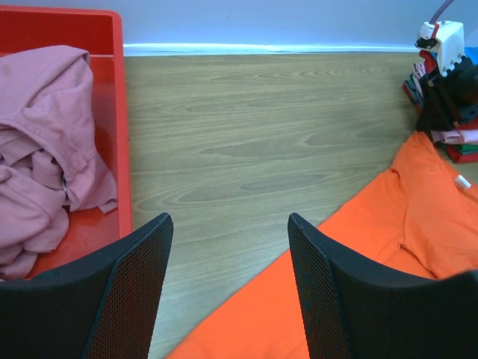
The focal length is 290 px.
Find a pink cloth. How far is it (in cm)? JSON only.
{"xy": [54, 168], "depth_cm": 32.8}
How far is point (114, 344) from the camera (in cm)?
8.3
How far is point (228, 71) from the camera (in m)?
0.576
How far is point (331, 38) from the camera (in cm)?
67.5
